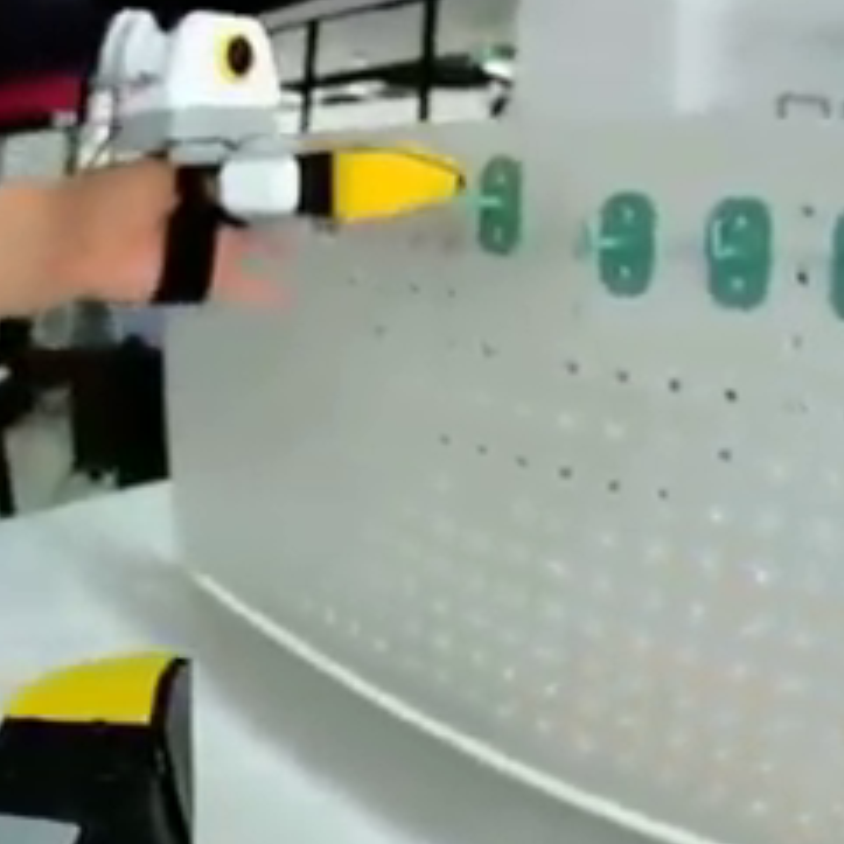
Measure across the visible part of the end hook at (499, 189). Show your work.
Actual span ≈ 4.8 cm
Edge pixels: (499, 155), (499, 253)
Apparent span = 253 - 155 = 98 px
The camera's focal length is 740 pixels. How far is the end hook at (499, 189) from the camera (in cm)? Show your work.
Depth = focal length * actual span / apparent span = 740 * 4.8 / 98 = 36.2 cm
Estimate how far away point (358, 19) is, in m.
4.254
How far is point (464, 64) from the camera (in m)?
3.836
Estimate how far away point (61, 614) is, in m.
0.485
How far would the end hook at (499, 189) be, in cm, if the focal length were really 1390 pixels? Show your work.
Depth = focal length * actual span / apparent span = 1390 * 4.8 / 98 = 68.1 cm
